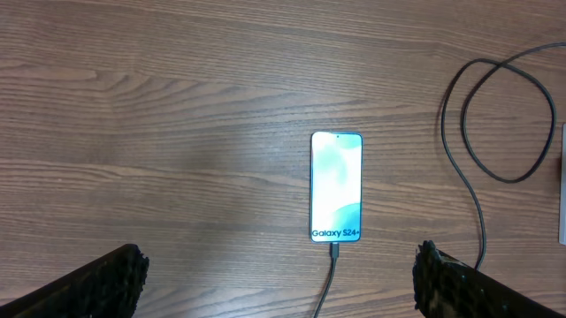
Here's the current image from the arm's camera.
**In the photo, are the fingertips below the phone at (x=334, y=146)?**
Yes.

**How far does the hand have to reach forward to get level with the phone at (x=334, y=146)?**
Approximately 310 mm.

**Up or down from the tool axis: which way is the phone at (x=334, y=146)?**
You'd move down.

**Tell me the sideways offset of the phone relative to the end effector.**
73 mm to the right, roughly.

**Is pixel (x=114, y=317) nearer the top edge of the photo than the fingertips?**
No.

